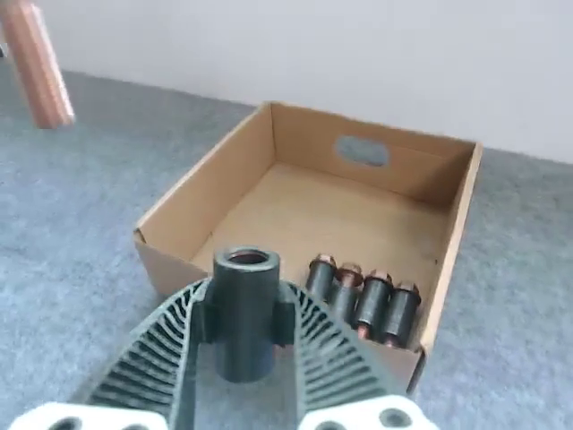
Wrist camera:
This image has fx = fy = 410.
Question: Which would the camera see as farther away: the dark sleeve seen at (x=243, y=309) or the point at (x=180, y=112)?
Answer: The point at (x=180, y=112)

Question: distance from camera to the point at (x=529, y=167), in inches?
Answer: 15.7 in

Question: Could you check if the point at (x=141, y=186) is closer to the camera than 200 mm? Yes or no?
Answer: No

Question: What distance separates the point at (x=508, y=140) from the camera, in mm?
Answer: 411 mm

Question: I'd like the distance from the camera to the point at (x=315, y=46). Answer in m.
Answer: 0.440 m

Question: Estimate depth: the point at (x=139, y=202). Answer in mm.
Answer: 408 mm

